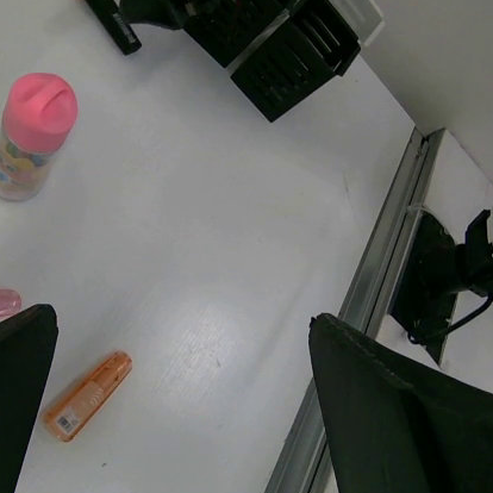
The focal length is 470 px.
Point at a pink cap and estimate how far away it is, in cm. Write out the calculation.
Pixel: (41, 105)
Endpoints: (21, 148), (57, 76)
Size in pixels = √((57 − 21)² + (148 − 76)²) = 80 px
Real size ≈ 5.0 cm
Distance = focal length × real size ÷ size in pixels = 470 × 5.0 ÷ 80 = 29.4 cm
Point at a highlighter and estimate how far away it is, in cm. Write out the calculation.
Pixel: (75, 409)
Endpoints: (51, 433), (128, 356)
Size in pixels = √((128 − 51)² + (433 − 356)²) = 109 px
Real size ≈ 8.5 cm
Distance = focal length × real size ÷ size in pixels = 470 × 8.5 ÷ 109 = 36.7 cm
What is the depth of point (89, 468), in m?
0.369
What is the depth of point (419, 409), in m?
0.075
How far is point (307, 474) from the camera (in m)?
0.481
